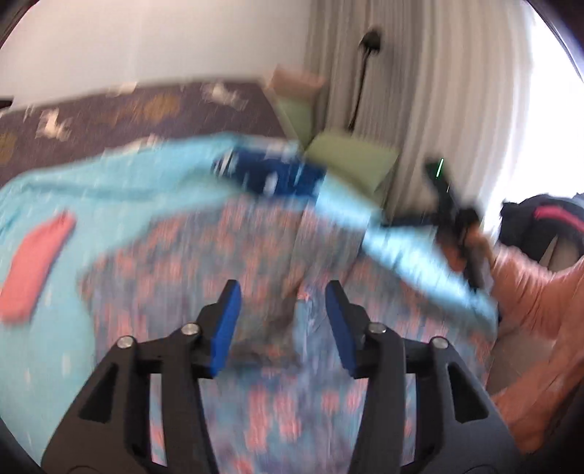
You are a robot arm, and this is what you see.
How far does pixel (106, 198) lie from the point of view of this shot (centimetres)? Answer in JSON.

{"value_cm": 54.6}

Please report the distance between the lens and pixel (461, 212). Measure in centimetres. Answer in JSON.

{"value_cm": 23.2}

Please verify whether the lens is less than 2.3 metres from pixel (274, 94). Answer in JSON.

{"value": true}

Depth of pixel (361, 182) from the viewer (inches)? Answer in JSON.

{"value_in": 41.4}

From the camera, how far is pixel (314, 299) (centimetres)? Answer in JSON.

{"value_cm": 27.1}

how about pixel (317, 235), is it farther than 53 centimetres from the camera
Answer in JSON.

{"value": false}

